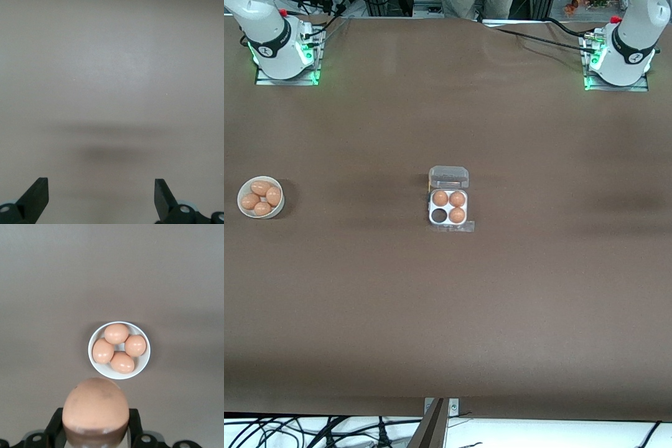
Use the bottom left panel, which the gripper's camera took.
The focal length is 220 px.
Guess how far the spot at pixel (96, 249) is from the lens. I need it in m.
0.408
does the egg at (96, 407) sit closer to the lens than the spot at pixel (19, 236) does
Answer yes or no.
yes
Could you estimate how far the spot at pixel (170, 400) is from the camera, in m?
0.504
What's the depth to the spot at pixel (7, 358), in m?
0.486
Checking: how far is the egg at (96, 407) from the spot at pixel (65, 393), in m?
0.396
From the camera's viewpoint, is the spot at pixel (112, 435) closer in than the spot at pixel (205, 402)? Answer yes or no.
yes
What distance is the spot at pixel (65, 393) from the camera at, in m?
0.509
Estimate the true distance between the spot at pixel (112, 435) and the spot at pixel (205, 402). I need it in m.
0.440
